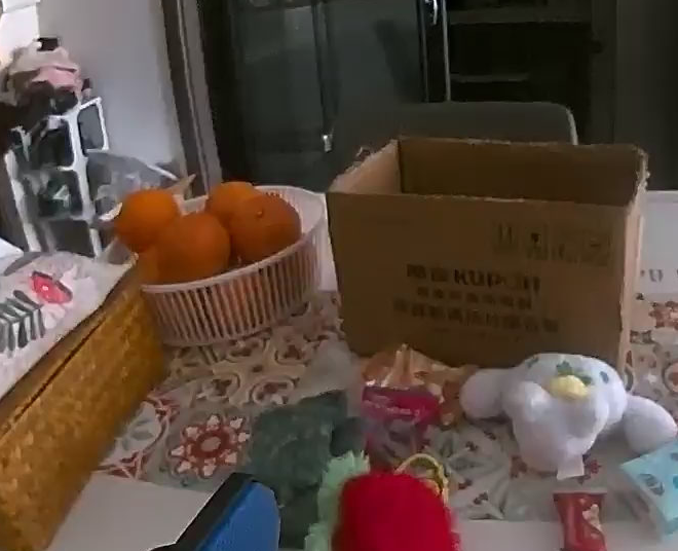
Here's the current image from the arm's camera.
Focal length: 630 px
Which one's further back, the surface at (36, 104) or the surface at (350, 354)?
surface at (36, 104)
How far back from the lens is the surface at (453, 309), in m? Just the number.
0.47
camera to the surface at (125, 134) distance pls
(in m) Just the number.
2.00
More than 0.3m between the camera and the surface at (438, 222)?
yes
Say the depth of the surface at (205, 139). (in m) Just the number.
1.97
Camera distance of the surface at (421, 40), in m? Just the number.
1.68
Can you measure the surface at (453, 309) to the surface at (205, 139), in m? Just the number.
1.65
